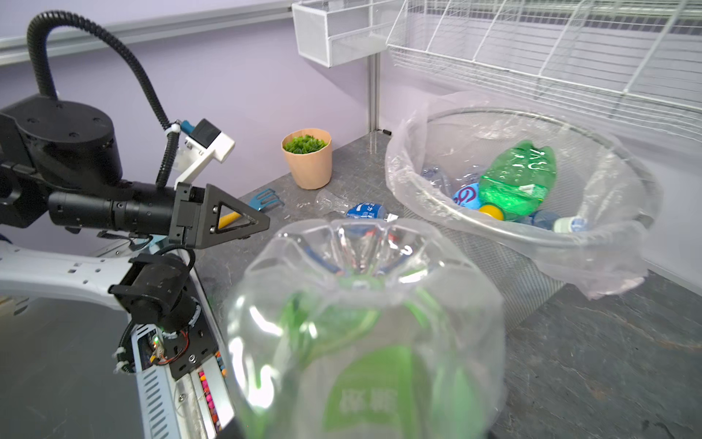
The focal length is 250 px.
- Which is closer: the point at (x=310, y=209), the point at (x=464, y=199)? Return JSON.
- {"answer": "point at (x=464, y=199)"}
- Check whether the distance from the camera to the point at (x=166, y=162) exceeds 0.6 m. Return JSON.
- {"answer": false}
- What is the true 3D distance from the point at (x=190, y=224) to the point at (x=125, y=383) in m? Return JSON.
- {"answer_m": 0.338}
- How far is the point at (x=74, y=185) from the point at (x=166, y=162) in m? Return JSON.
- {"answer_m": 0.076}
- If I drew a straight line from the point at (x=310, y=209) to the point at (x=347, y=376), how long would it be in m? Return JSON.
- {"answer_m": 0.600}
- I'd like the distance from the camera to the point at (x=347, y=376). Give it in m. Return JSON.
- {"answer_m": 0.079}
